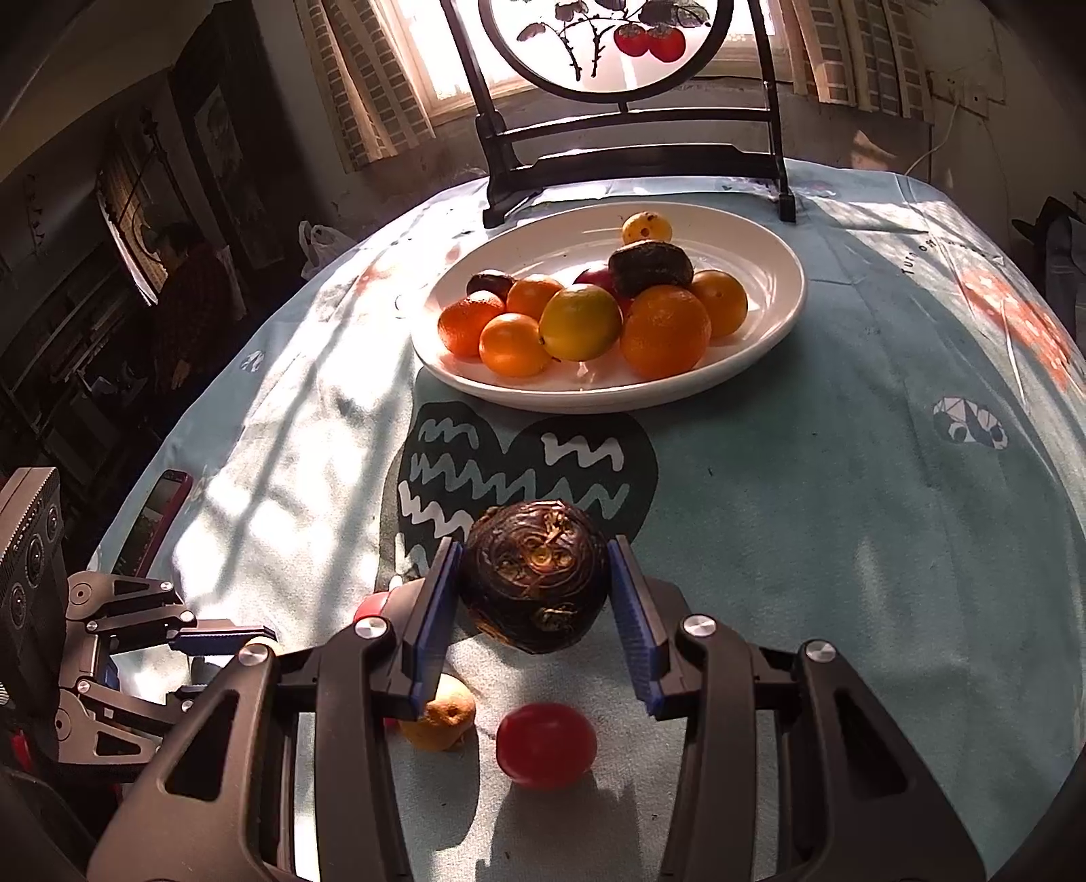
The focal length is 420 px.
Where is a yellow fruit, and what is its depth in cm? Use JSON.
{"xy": [582, 317], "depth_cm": 19.0}
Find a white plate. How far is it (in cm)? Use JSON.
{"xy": [556, 246], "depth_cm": 33.4}
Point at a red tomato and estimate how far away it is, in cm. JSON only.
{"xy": [544, 745], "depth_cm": 9.6}
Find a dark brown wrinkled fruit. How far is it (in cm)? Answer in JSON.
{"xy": [533, 570], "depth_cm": 10.7}
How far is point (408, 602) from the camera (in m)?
0.091
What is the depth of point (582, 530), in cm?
11.7
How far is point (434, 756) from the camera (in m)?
0.118
